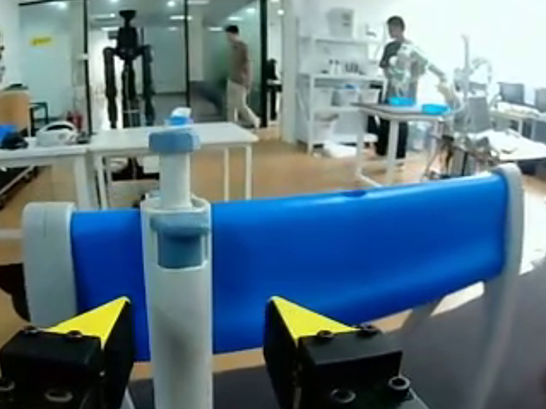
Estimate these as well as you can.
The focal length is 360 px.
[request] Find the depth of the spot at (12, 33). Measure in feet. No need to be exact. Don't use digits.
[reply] thirteen feet
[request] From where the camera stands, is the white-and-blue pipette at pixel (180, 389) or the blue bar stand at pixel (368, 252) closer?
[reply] the white-and-blue pipette
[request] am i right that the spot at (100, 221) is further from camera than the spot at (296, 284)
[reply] no
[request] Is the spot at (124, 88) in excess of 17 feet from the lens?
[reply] no
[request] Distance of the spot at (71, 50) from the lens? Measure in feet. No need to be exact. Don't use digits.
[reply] fifteen feet
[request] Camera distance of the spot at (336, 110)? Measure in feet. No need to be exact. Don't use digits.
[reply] fifteen feet
